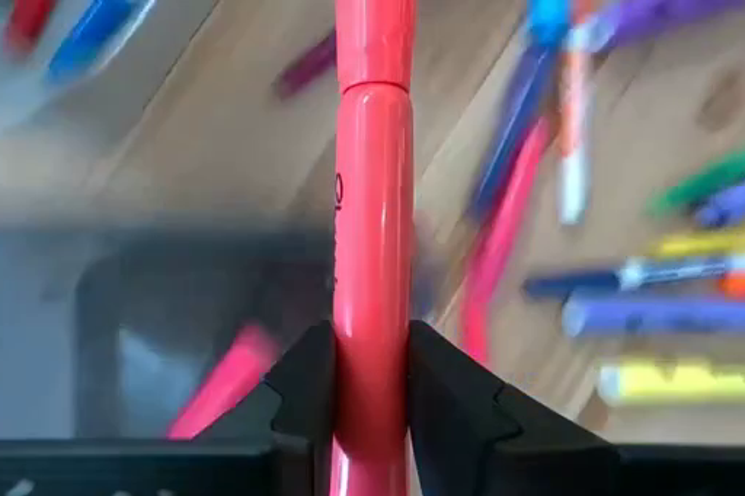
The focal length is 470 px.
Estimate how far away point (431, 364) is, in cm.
8.2
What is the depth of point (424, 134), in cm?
21.6
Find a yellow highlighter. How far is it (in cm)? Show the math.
Location: (638, 383)
Opposite edges: (695, 360), (695, 402)
Span in the image = 402 - 360 = 42 px
True span ≈ 2.2 cm
Depth = focal length · true span / span in the image = 470 · 2.2 / 42 = 24.6 cm
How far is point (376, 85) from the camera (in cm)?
9.1
